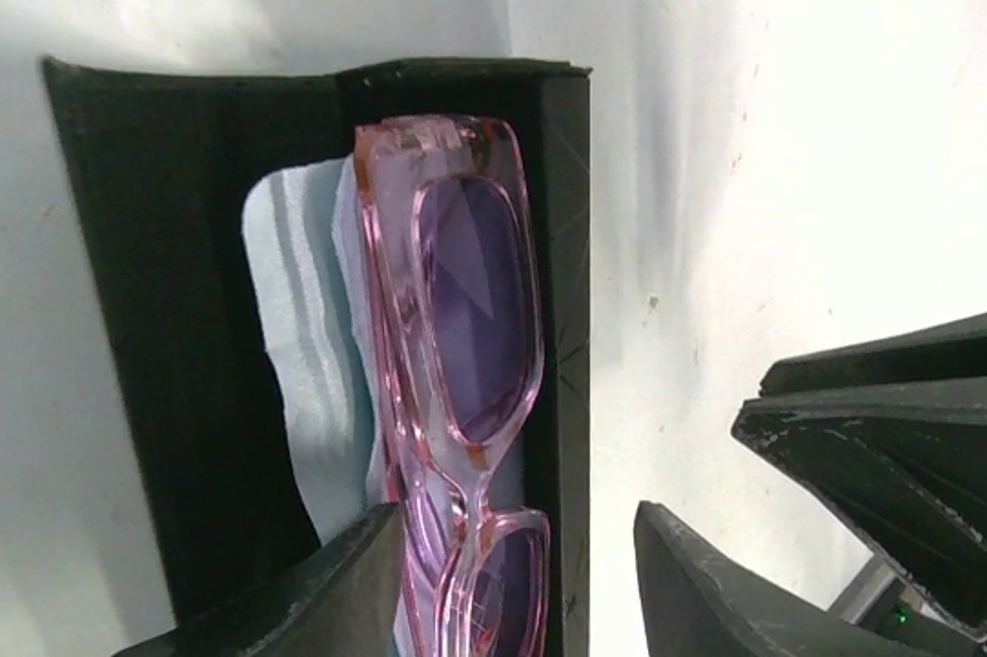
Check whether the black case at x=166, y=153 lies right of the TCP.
no
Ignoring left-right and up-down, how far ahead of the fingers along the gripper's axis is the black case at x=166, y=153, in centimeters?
It's 2.1 centimeters.
